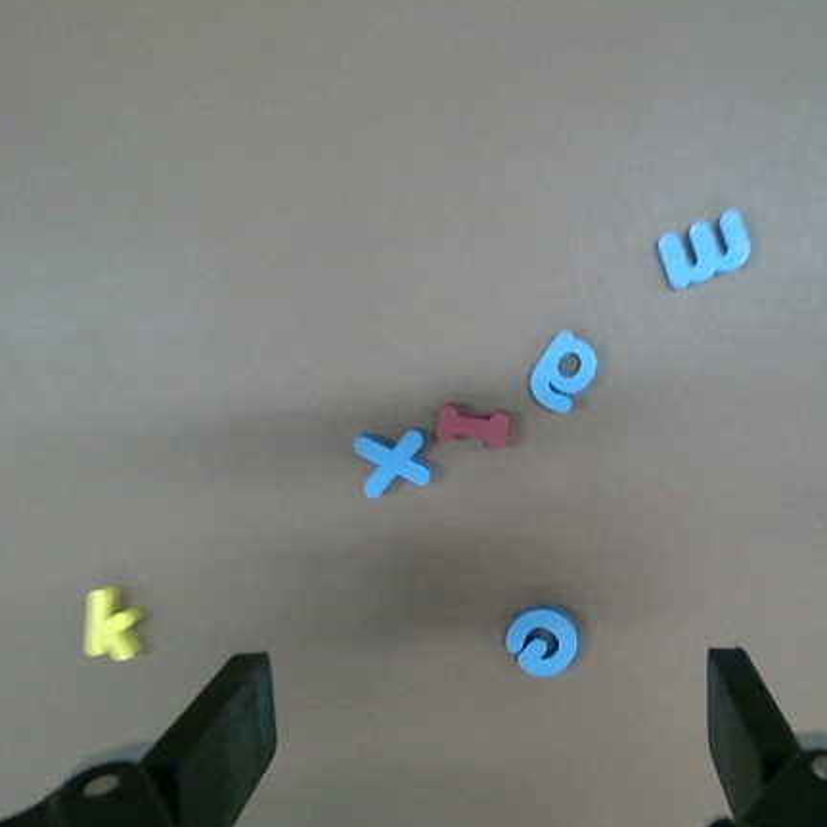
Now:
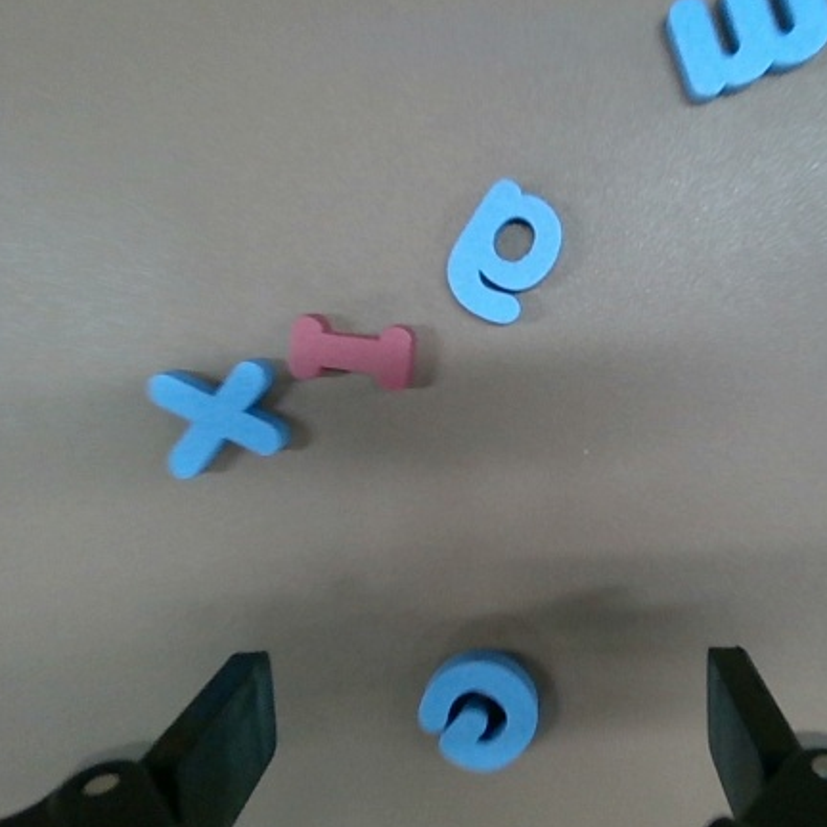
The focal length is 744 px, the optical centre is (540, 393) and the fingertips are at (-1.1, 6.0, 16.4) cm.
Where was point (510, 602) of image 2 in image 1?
[563, 575]
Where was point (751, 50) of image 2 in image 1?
[705, 263]
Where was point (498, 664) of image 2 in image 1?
[554, 612]
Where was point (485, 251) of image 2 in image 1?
[552, 371]
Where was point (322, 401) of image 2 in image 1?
[453, 452]
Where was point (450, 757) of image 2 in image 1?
[524, 667]
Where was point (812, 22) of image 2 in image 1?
[738, 249]
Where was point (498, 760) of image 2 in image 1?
[554, 670]
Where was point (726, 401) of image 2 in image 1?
[692, 458]
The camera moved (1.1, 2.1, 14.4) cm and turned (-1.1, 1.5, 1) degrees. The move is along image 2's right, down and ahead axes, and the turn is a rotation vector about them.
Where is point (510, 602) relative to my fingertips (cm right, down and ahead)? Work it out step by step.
In image 1: (563, 575)
Lens distortion: small
Corrected for the turn = (563, 575) rotated by (1.1, -1.5, -1) degrees = (546, 560)
Parallax in y = 560 − 602 = -42 px
Pixels from centre = 560 − 393 = 167 px
Depth = (focal length × move down − pixels from centre × move ahead) ÷ parallax = (744 × 2.1 − 167 × 14.4) ÷ (-42) = (1562.4 − 2404.8) ÷ (-42) = -842.4 ÷ (-42) = 20.1 cm
Right of the camera = (x − centre x) × depth ÷ focal length = (510 − 540) × 20.1 ÷ 744 = -0.8 cm
Down from the camera = (y − centre y) × depth ÷ focal length = (602 − 393) × 20.1 ÷ 744 = 5.6 cm
From the fingertips = (right, down, depth) − fingertips = (-0.8, 5.6, 20.1) − (-1.1, 6.0, 16.4) = (0.3, -0.4, 3.7) cm
If I closed now, would that point be between the fingertips? no
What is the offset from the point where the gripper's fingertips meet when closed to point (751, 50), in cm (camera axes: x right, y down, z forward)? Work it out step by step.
In image 1: (705, 263)
Lens distortion: small
Corrected for the turn = (705, 263) rotated by (1.1, -1.5, -1) degrees = (683, 246)
Parallax in y = 246 − 50 = 196 px
Pixels from centre = 246 − 393 = -147 px
Depth = (focal length × move down − pixels from centre × move ahead) ÷ parallax = (744 × 2.1 − (-147) × 14.4) ÷ 196 = (1562.4 − (-2116.8)) ÷ 196 = 3679.2 ÷ 196 = 18.8 cm
Right of the camera = (x − centre x) × depth ÷ focal length = (751 − 540) × 18.8 ÷ 744 = 5.3 cm
Down from the camera = (y − centre y) × depth ÷ focal length = (50 − 393) × 18.8 ÷ 744 = -8.7 cm
From the fingertips = (right, down, depth) − fingertips = (5.3, -8.7, 18.8) − (-1.1, 6.0, 16.4) = (6.4, -14.7, 2.4) cm
If I closed now, would that point be between the fingertips? no
